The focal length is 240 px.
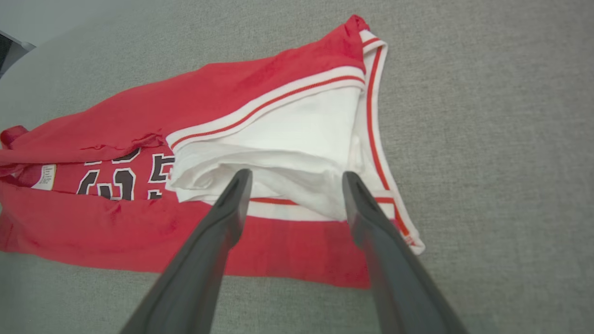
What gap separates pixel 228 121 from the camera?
7.06 inches

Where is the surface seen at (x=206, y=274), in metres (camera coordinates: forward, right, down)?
(0.065, -0.025, 0.030)

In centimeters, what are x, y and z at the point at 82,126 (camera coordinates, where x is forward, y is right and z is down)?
(22.7, -21.3, -4.0)

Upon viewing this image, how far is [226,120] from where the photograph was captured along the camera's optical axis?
0.181m

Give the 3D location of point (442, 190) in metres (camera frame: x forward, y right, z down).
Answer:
(0.139, 0.087, 0.014)

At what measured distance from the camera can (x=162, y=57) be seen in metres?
0.250

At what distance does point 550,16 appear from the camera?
0.471 feet

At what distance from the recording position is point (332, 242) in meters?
0.143

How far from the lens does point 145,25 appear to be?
0.288 m

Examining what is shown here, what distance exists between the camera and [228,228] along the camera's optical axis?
8.0 centimetres

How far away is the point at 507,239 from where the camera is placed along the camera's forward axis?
0.124 meters

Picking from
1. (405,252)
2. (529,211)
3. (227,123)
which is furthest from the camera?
(227,123)

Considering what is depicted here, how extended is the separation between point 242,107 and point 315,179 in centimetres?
8.3

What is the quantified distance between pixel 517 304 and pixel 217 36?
30.6 centimetres

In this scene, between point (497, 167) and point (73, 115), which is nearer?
point (497, 167)

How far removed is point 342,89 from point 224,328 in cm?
18.3

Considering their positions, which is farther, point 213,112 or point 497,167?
point 213,112

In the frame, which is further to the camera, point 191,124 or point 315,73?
point 191,124

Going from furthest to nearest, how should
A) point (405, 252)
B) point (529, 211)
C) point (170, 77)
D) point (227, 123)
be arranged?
point (170, 77)
point (227, 123)
point (529, 211)
point (405, 252)

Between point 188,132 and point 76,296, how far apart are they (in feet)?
0.640

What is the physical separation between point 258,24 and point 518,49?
0.205m

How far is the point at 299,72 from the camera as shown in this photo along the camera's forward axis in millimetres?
168

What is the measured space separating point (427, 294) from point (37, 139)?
36.6 centimetres
